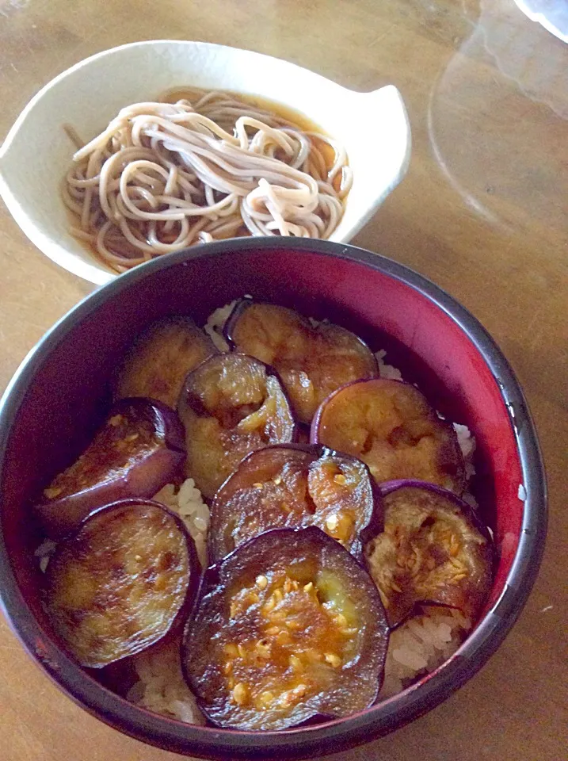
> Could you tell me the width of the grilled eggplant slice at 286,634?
I'd estimate 55 millimeters.
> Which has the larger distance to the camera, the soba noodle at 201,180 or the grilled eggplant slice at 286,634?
The soba noodle sits farther back.
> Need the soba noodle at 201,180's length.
Roughly 116 millimeters.
